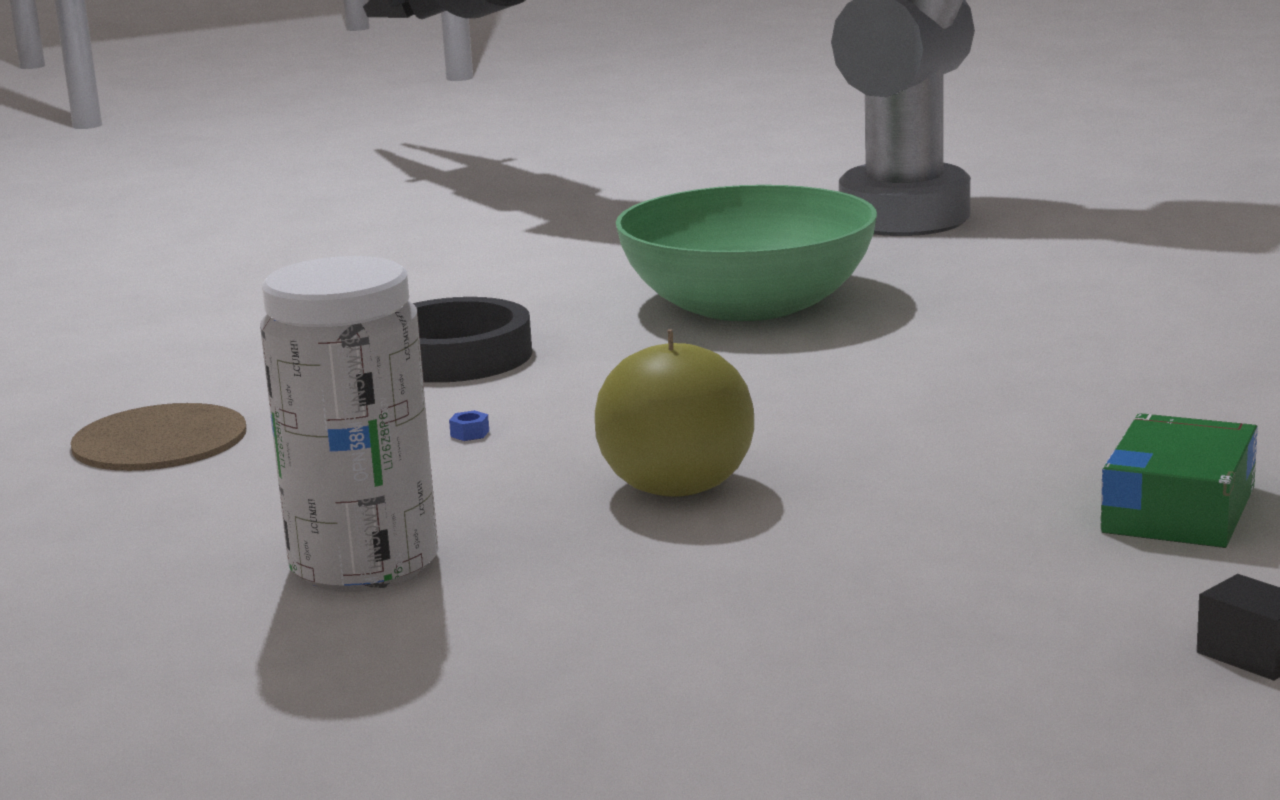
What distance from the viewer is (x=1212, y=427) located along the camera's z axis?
1.009 m

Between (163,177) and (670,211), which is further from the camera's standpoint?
(163,177)

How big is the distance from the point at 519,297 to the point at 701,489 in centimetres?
39.3

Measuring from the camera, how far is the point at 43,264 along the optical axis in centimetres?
153.1

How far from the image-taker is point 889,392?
117.8cm

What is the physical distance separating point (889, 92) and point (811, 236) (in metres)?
0.140

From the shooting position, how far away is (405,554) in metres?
0.956

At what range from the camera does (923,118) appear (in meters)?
1.477

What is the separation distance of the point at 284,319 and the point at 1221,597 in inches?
16.44

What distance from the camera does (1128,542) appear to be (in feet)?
3.173

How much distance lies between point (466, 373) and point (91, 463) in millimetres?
227

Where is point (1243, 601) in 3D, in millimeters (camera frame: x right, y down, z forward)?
(245, 82, 841)

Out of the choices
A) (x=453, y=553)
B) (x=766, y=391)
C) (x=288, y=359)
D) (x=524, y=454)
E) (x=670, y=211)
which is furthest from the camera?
(x=670, y=211)

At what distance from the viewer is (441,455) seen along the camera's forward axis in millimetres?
1119

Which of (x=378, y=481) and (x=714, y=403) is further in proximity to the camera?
(x=714, y=403)

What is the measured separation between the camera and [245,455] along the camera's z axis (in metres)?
1.134

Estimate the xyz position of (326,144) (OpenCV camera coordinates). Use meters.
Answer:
(-0.283, -0.231, 1.873)
